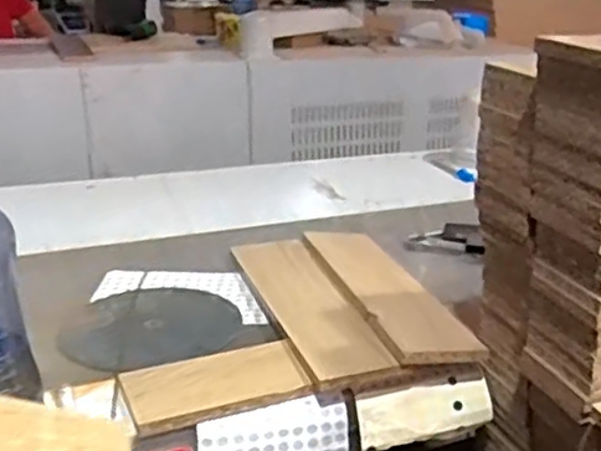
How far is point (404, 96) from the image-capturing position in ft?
8.311

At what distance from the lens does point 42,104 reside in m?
2.360

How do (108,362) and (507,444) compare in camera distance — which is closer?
(507,444)

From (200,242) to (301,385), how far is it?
0.403 meters

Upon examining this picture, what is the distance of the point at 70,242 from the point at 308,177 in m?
0.412

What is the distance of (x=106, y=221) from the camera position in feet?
3.625

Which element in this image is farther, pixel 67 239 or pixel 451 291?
pixel 67 239

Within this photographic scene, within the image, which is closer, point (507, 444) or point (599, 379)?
point (599, 379)

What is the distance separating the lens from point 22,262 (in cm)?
99.7

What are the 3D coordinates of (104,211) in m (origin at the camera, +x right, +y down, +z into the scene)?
(-0.262, -0.018, 1.142)

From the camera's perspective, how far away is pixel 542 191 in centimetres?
60.5

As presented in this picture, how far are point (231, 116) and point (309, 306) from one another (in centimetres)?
172.5

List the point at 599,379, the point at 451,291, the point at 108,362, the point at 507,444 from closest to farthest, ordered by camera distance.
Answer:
the point at 599,379 < the point at 507,444 < the point at 108,362 < the point at 451,291

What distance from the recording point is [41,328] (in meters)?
0.860

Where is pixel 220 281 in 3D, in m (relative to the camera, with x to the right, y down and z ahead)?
(-0.089, 0.067, 0.953)

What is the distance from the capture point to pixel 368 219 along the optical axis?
1.147m

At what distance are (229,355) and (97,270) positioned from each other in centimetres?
30.2

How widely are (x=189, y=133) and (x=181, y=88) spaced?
142 millimetres

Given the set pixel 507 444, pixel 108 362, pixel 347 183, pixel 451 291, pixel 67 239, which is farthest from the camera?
pixel 347 183

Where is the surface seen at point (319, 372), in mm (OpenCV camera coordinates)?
(21, 132, 701)

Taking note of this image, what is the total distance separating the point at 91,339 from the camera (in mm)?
831

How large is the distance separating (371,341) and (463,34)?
2270 millimetres

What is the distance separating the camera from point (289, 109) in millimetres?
2534
